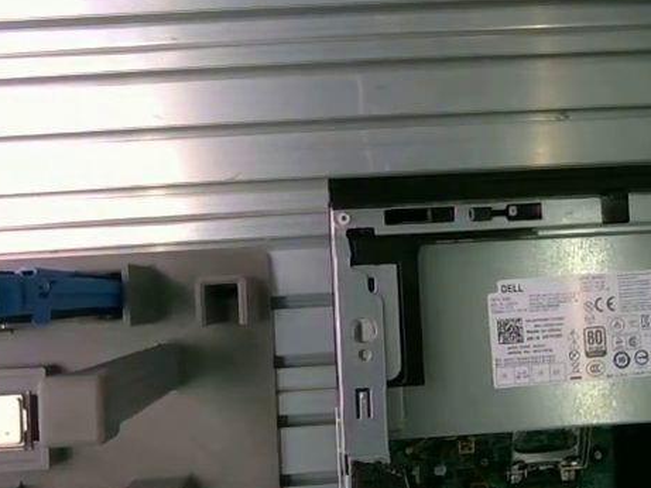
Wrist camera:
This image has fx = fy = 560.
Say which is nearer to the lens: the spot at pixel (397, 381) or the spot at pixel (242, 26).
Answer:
spot at pixel (397, 381)
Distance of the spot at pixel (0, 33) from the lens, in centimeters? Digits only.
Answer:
39
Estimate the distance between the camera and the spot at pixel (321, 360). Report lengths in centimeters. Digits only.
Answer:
37
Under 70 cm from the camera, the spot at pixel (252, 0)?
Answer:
Yes
